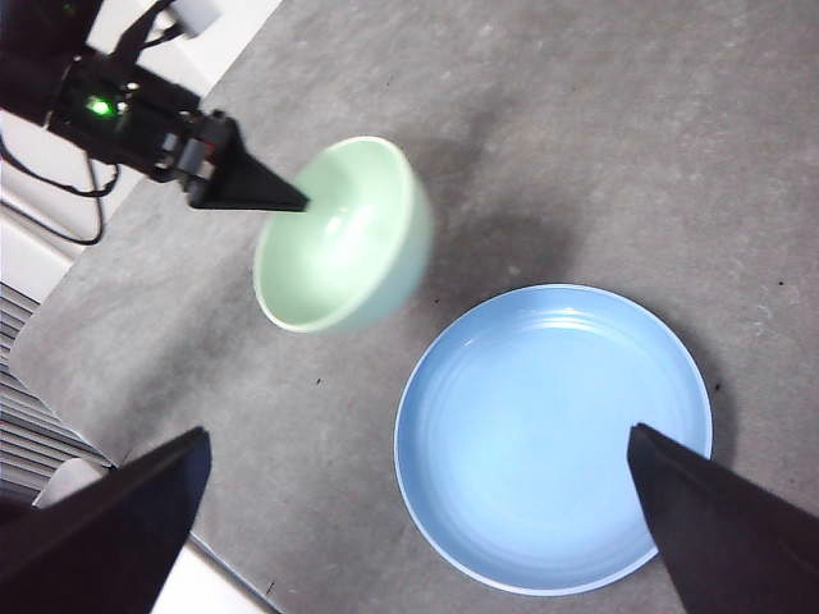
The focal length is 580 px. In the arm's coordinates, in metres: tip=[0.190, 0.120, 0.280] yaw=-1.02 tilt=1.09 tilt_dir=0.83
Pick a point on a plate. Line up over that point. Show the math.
Plate: pixel (553, 436)
Where the gripper would land: below the image
Error right in the image ≈ -0.029 m
Error up in the image ≈ 0.107 m
Image right, in the arm's axes = (cos(yaw), sin(yaw)) = (cos(-1.02), sin(-1.02)) = (0.523, -0.852)
Image up, in the arm's axes = (-sin(yaw), cos(yaw)) = (0.852, 0.523)
Move = error right × image right + error up × image up = -0.029 × (0.523, -0.852) + 0.107 × (0.852, 0.523) = (0.076, 0.081) m
Target = tip + move = (0.190, 0.120) + (0.076, 0.081) = (0.266, 0.201) m
Length of the move = √(0.076² + 0.081²) = 0.111 m
Already lined up (within 0.02 m)? 0.111 ≥ 0.02, so no
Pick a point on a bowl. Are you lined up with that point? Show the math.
Bowl: pixel (339, 236)
Where the gripper would land: below the image
Error right in the image ≈ -0.145 m
Error up in the image ≈ 0.251 m
Image right, in the arm's axes = (cos(yaw), sin(yaw)) = (cos(-1.02), sin(-1.02)) = (0.523, -0.852)
Image up, in the arm's axes = (-sin(yaw), cos(yaw)) = (0.852, 0.523)
Move = error right × image right + error up × image up = -0.145 × (0.523, -0.852) + 0.251 × (0.852, 0.523) = (0.138, 0.255) m
Target = tip + move = (0.190, 0.120) + (0.138, 0.255) = (0.328, 0.375) m
Length of the move = √(0.138² + 0.255²) = 0.290 m
Lined up (within 0.02 m)? 0.290 ≥ 0.02, so no
